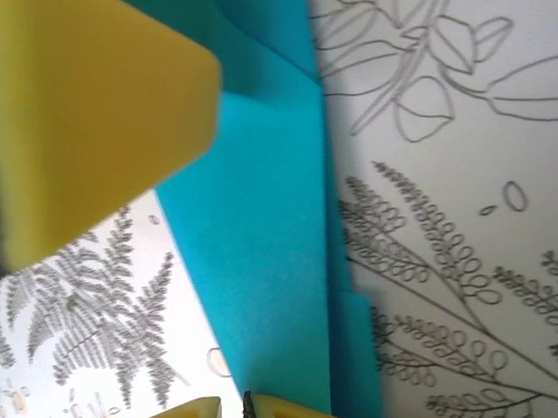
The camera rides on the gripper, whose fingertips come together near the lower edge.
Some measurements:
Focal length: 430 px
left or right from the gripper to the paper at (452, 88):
right
